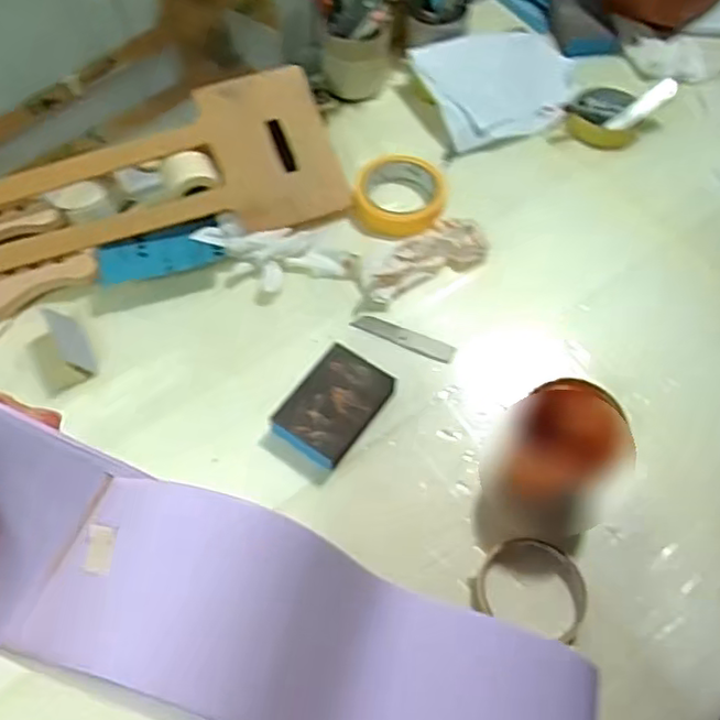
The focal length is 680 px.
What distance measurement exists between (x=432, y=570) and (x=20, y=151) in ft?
1.91

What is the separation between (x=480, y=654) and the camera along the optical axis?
0.29 metres

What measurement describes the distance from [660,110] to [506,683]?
73.6 cm

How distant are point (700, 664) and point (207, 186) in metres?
0.61

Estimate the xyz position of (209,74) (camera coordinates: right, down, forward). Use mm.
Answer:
(-171, -326, 777)

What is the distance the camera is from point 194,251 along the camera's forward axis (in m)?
0.70

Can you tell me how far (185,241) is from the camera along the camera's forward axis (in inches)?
27.68

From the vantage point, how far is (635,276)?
2.316 feet

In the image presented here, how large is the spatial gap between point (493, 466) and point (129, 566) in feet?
1.38

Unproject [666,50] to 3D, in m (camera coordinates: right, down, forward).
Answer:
(0.387, -0.391, 0.860)

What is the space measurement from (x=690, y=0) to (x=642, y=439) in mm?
670

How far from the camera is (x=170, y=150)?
72.0 cm

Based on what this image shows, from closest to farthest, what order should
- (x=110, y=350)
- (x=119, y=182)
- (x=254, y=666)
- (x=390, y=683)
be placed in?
(x=254, y=666)
(x=390, y=683)
(x=110, y=350)
(x=119, y=182)

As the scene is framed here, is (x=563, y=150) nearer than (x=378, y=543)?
No

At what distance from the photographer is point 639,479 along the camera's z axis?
57.6cm

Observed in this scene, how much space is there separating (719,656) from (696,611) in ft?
0.11

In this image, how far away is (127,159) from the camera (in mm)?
718

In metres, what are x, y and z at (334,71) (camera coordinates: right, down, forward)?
(-0.031, -0.347, 0.817)

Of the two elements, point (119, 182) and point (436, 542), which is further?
point (119, 182)

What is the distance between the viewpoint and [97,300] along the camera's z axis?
674mm

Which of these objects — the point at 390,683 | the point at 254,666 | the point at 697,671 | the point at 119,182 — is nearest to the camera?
the point at 254,666

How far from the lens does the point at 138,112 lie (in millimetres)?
759
